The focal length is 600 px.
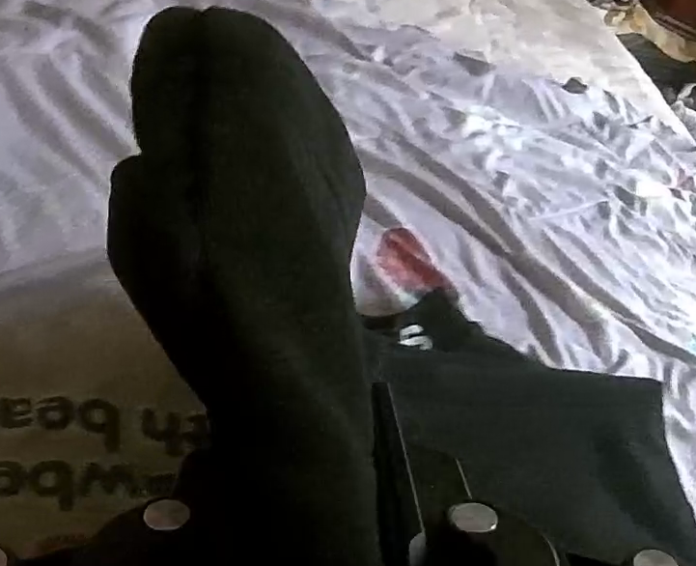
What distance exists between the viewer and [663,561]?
0.221 ft

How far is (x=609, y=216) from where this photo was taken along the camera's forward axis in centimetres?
51.0

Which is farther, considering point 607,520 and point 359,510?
point 607,520

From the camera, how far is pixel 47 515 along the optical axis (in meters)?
0.207

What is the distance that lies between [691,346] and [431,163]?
0.902 feet

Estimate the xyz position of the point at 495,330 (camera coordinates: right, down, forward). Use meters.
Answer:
(0.095, 0.031, 0.373)

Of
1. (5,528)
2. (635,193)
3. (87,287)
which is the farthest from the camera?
(635,193)

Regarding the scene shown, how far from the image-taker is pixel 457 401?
304 millimetres

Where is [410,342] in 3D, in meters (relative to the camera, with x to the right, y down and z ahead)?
(0.033, 0.032, 0.315)

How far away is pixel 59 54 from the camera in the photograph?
0.359m

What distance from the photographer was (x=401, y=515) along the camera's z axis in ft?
0.271

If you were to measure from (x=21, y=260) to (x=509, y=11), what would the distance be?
2.752ft

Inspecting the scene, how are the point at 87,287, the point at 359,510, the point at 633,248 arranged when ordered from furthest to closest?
the point at 633,248 → the point at 87,287 → the point at 359,510

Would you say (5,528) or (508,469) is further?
(508,469)

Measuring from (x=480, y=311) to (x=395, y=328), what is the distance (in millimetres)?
88

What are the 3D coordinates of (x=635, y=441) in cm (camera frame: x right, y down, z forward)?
(17.9, 9.9, 33.0)

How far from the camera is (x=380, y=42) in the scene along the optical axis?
545 millimetres

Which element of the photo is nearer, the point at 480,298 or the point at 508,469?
the point at 508,469

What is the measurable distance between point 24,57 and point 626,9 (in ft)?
5.154

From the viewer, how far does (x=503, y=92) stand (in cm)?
56.7

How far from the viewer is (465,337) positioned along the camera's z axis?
328 mm

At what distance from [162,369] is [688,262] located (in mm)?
513

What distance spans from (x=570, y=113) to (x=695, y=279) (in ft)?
0.738
